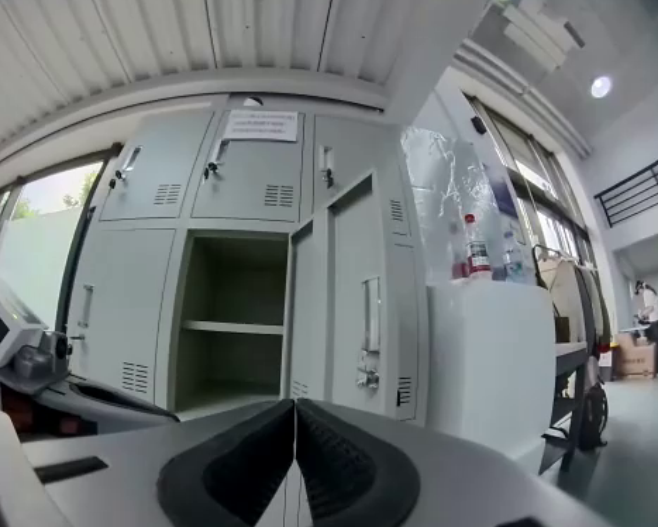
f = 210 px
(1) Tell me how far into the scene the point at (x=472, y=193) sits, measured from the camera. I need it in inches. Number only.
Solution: 29.1
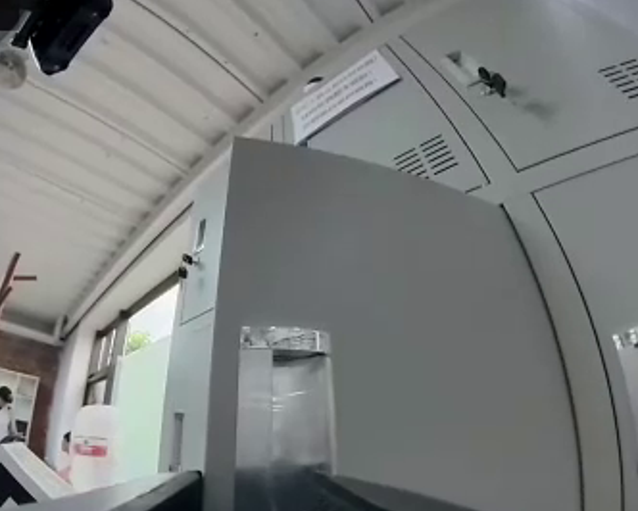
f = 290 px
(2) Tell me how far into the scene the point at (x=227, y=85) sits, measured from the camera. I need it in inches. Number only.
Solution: 61.3
